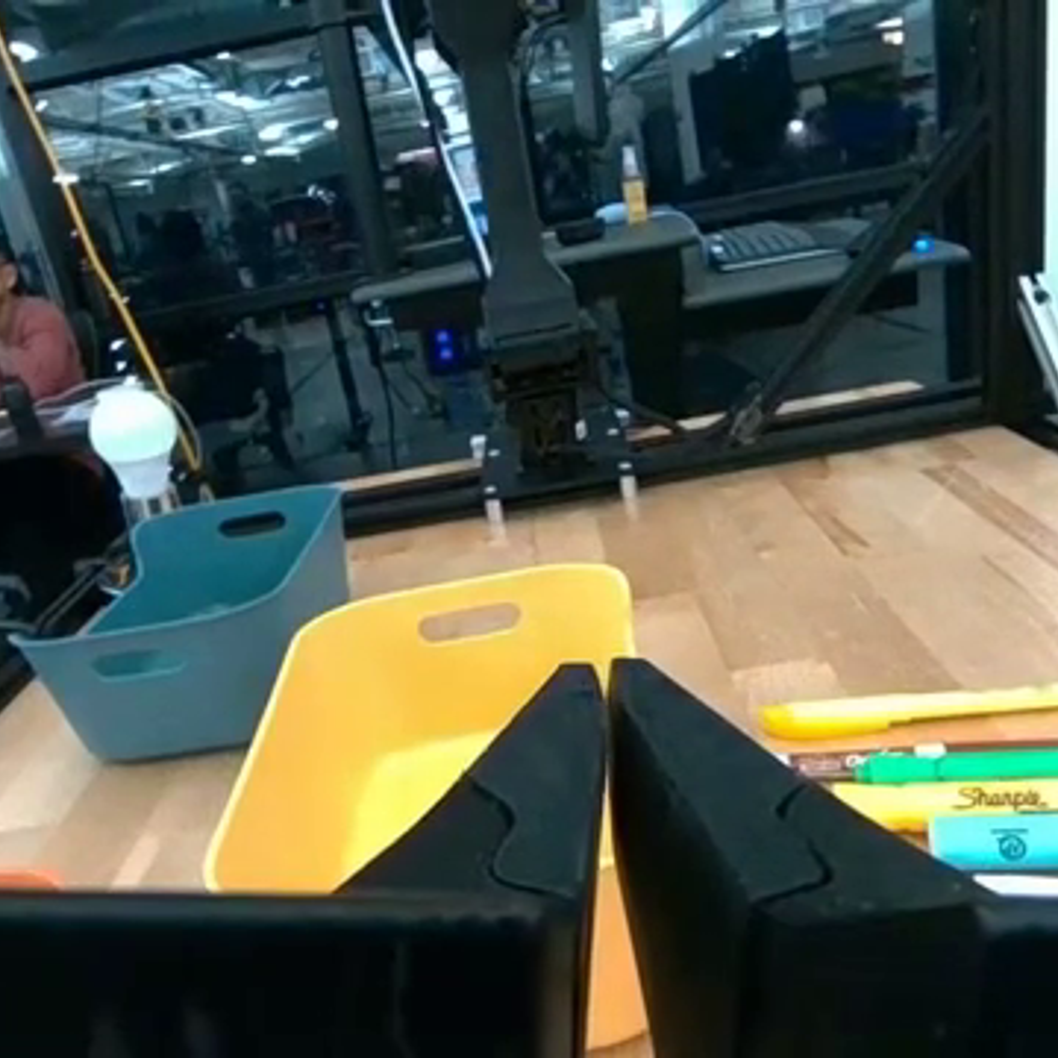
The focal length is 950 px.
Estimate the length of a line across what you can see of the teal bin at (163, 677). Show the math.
Physical size ≈ 21.6 cm
Edges: (81, 737), (340, 498)
Apparent size = √((340 - 81)² + (737 - 498)²) = 352 px
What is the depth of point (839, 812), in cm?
6.8
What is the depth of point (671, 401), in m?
1.270
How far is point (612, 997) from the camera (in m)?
0.295
